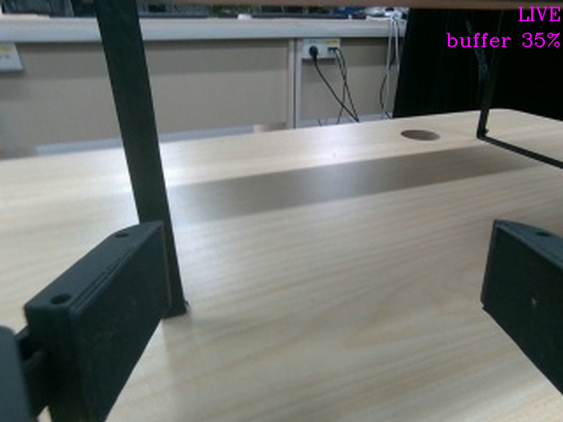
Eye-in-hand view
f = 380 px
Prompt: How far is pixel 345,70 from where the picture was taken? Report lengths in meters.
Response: 1.44 m.

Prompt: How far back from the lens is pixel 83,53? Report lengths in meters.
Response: 1.13 m.

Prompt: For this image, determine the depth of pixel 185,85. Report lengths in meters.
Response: 1.26 m.

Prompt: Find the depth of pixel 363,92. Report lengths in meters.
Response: 1.50 m.

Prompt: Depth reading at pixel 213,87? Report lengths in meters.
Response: 1.29 m.

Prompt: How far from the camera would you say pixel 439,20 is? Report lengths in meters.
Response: 1.10 m.

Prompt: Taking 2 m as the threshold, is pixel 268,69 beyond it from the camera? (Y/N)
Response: N.

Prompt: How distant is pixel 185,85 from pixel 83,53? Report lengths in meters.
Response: 0.30 m.

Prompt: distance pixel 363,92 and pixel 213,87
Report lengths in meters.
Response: 0.59 m.

